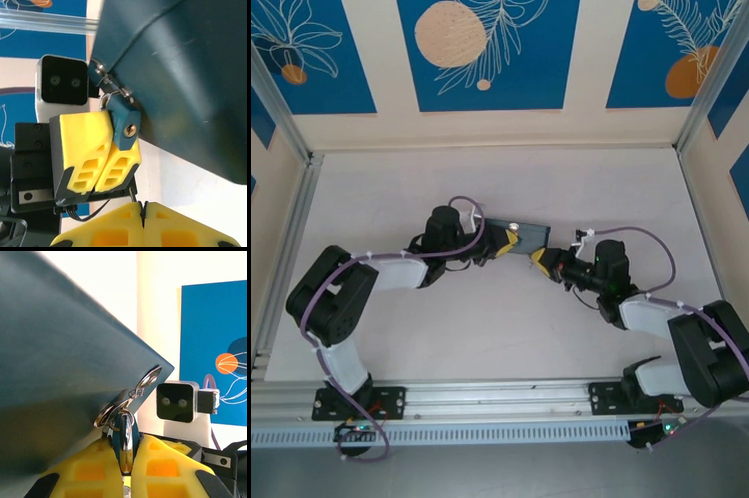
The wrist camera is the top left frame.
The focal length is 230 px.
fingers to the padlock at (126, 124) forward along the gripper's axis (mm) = 42
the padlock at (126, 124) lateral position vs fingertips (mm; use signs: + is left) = 9
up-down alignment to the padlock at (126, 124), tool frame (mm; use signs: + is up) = 21
